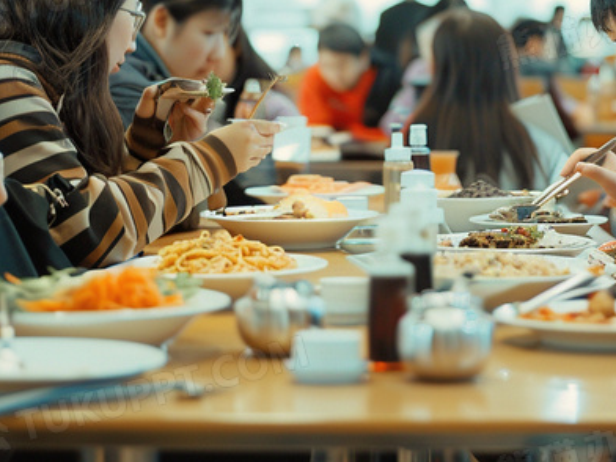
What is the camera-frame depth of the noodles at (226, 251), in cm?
174.6
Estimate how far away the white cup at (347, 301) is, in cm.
142.7
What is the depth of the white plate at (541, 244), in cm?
212.9
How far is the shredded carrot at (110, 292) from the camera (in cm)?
136.0
